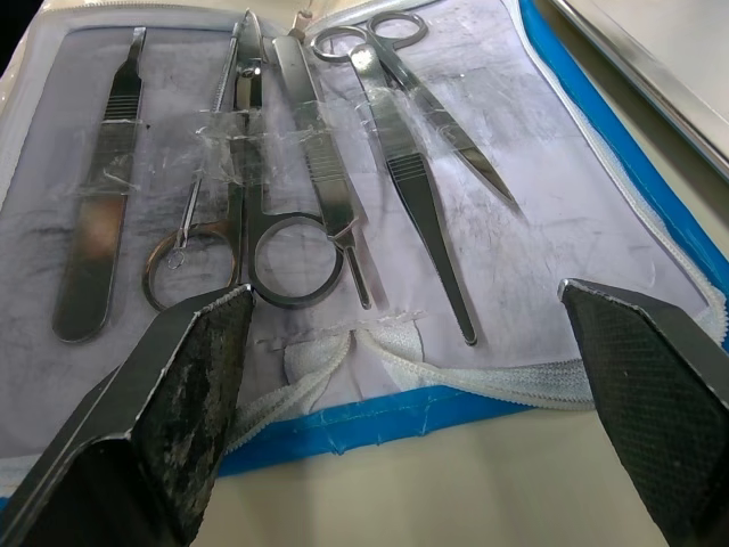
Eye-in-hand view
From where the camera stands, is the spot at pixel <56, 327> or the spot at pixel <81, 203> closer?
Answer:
spot at pixel <56, 327>
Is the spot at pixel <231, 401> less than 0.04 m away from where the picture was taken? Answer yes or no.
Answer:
no
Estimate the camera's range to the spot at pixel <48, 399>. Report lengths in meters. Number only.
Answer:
0.089
